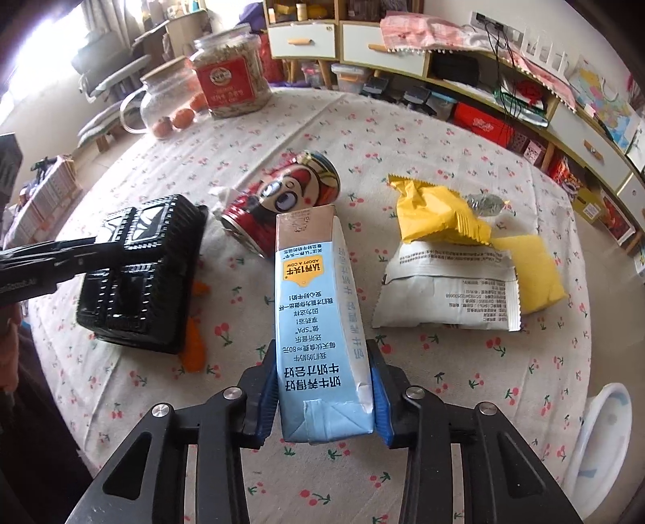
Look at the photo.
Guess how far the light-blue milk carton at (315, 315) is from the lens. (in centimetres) 10.5 centimetres
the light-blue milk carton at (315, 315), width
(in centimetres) 3.7 centimetres
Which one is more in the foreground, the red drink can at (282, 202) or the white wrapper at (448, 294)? The white wrapper
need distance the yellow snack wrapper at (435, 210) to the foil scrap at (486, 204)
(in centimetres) 8.4 centimetres
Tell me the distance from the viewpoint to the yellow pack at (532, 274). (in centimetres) 13.9 centimetres
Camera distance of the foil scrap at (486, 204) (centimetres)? 17.9 centimetres
